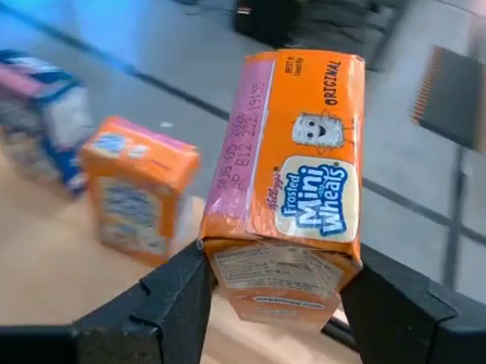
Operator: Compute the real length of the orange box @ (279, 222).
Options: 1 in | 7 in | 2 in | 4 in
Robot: 4 in
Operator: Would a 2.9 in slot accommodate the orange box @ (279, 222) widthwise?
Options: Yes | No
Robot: Yes
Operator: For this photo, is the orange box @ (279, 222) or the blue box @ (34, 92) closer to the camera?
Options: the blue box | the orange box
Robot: the orange box
